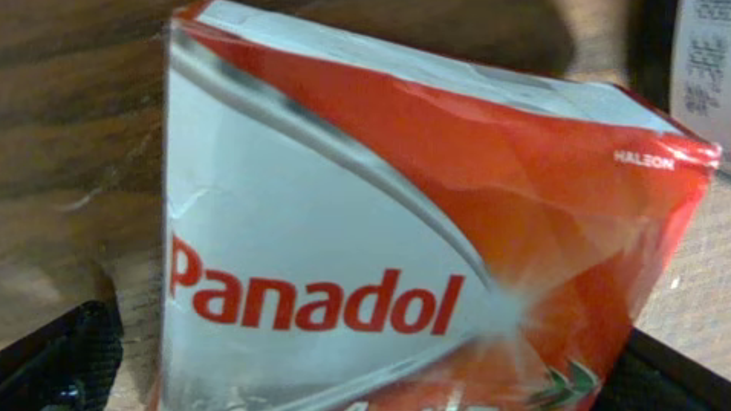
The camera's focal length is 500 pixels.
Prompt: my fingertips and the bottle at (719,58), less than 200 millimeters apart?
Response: yes

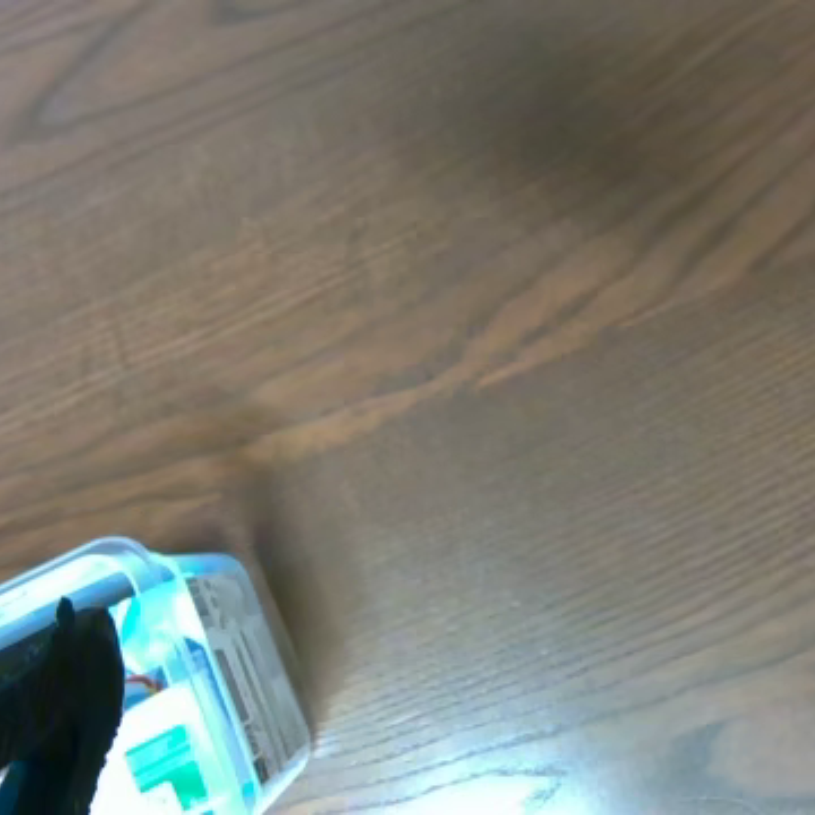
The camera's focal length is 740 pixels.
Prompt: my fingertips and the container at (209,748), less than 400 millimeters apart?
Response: yes

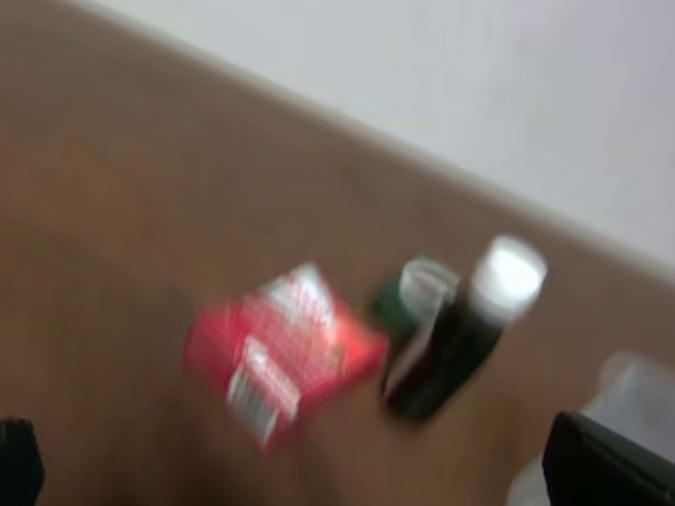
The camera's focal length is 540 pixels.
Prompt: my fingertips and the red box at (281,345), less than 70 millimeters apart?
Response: no

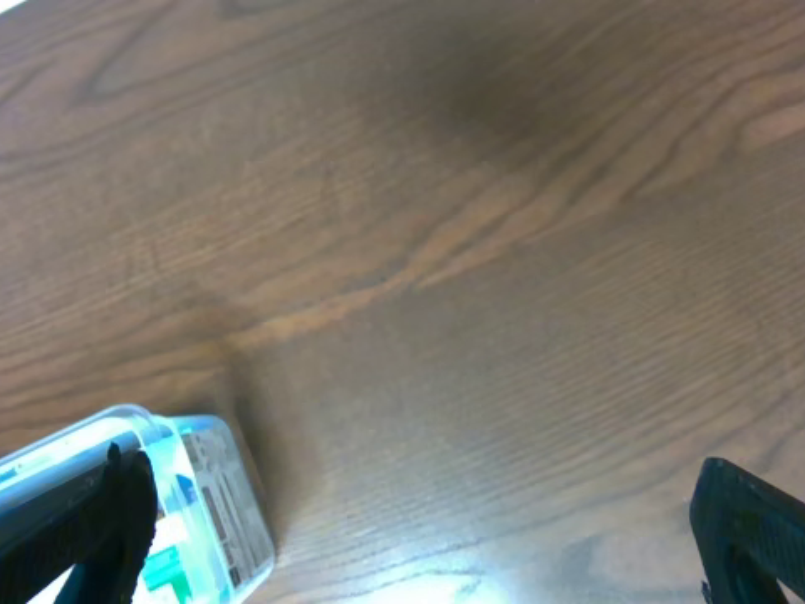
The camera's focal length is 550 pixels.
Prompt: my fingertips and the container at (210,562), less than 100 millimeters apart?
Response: no

